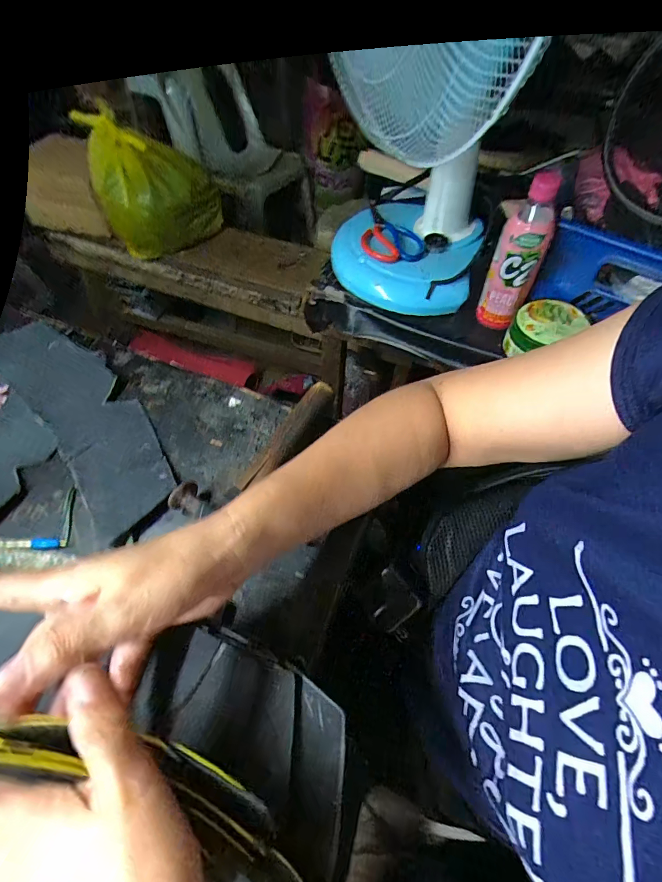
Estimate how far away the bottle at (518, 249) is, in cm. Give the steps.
Endpoints: (555, 169), (487, 327)
True span ≈ 24.0 cm
Apparent span = √((555 − 487)² + (327 − 169)²) = 172 px
Focal length ≈ 380 px
Distance from the camera = focal length × true span / apparent span = 380 × 24.0 / 172 = 53.0 cm
